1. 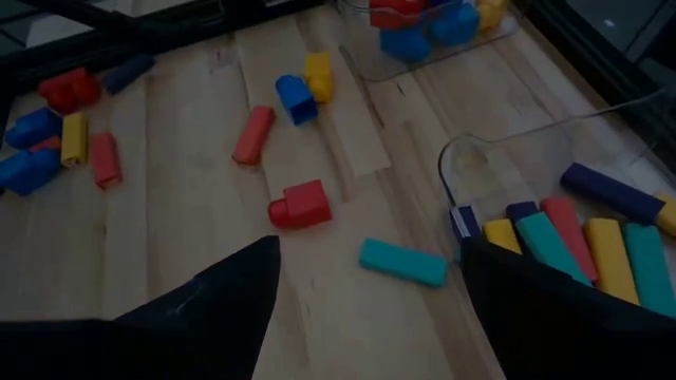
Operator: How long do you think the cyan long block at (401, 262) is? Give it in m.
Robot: 0.078 m.
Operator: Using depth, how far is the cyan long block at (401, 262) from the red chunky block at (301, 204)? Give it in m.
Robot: 0.107 m.
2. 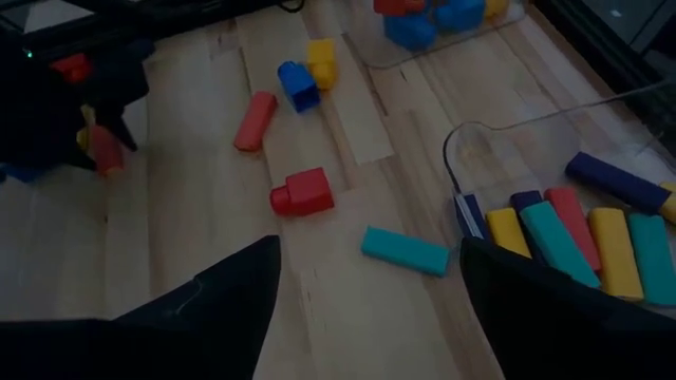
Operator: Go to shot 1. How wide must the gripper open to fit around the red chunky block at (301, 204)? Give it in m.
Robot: 0.058 m.
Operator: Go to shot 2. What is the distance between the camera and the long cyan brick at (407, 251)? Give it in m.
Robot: 0.304 m.
